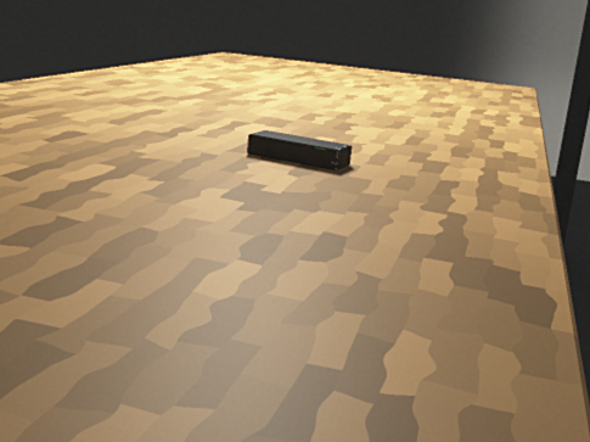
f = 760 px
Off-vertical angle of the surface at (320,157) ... 0°
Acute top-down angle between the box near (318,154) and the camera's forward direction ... 66°
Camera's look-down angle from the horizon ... 17°
